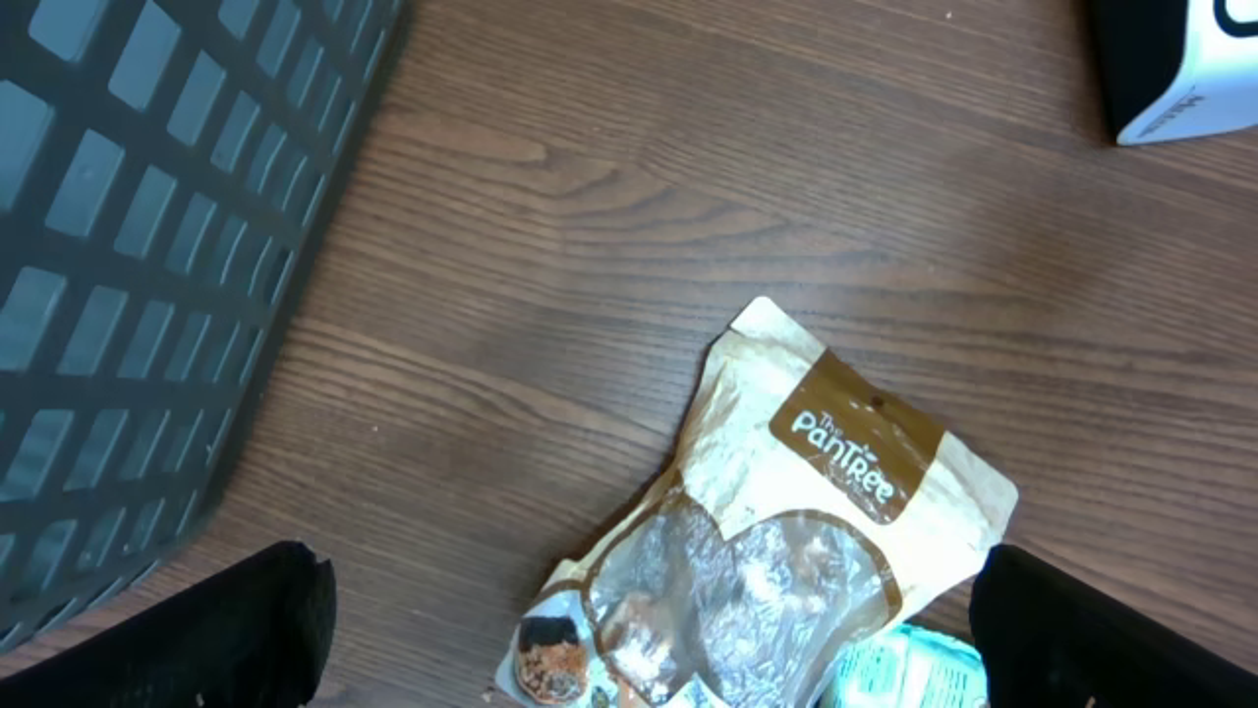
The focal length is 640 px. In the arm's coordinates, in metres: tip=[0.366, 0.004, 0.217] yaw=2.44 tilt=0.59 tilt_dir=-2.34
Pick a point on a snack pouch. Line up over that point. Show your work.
Snack pouch: pixel (822, 510)
Going straight down, the gripper lands at: (607, 482)
Offset right in the picture ≈ 0.096 m
Offset up in the picture ≈ -0.010 m
Picture right, in the arm's axes = (cos(yaw), sin(yaw)) = (cos(2.44), sin(2.44)) = (-0.764, 0.645)
Picture up, in the arm's axes = (-sin(yaw), cos(yaw)) = (-0.645, -0.764)
Move = offset right × picture right + offset up × picture up = 0.096 × (-0.764, 0.645) + (-0.010) × (-0.645, -0.764) = (-0.067, 0.070) m
New position = tip + move = (0.366, 0.004) + (-0.067, 0.070) = (0.299, 0.074) m
Length of the move = √((-0.067)² + 0.070²) = 0.097 m
Already lined up (within 0.02 m)? 0.097 ≥ 0.02, so no
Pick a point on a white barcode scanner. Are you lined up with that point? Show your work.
White barcode scanner: pixel (1176, 46)
Going straight down, the gripper lands at: (607, 482)
Offset right in the picture ≈ 0.262 m
Offset up in the picture ≈ 0.204 m
Picture right, in the arm's axes = (cos(yaw), sin(yaw)) = (cos(2.44), sin(2.44)) = (-0.764, 0.645)
Picture up, in the arm's axes = (-sin(yaw), cos(yaw)) = (-0.645, -0.764)
Move = offset right × picture right + offset up × picture up = 0.262 × (-0.764, 0.645) + 0.204 × (-0.645, -0.764) = (-0.332, 0.013) m
New position = tip + move = (0.366, 0.004) + (-0.332, 0.013) = (0.034, 0.017) m
Length of the move = √((-0.332)² + 0.013²) = 0.332 m
Lined up (within 0.02 m)? 0.332 ≥ 0.02, so no
